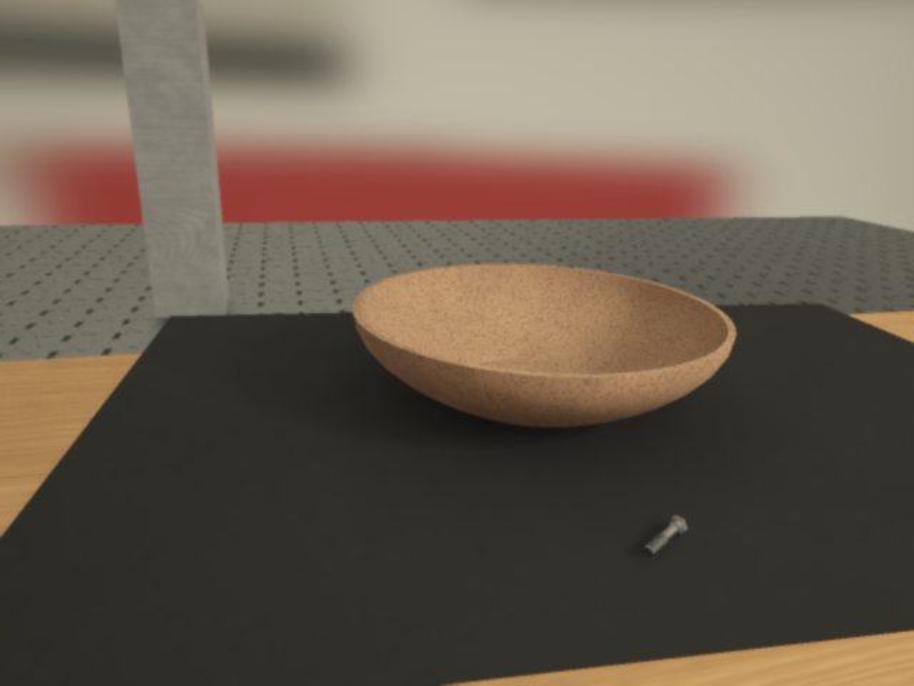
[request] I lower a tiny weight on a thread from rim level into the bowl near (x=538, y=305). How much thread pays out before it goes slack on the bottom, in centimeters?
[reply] 4.6
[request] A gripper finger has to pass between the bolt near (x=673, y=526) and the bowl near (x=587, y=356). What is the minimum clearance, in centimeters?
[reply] 4.6
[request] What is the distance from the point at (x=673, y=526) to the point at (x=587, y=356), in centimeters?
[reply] 16.4
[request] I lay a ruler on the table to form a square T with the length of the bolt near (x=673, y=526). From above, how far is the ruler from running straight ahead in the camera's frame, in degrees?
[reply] 46
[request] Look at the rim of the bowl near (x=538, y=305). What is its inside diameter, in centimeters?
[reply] 18.4
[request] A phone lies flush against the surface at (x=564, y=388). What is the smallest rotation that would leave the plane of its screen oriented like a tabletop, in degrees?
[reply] 78
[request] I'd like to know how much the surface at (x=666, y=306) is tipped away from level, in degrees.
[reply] 66
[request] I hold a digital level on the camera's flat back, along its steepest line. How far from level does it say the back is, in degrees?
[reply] 70
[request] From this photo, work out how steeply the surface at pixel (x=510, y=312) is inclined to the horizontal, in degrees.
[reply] 39
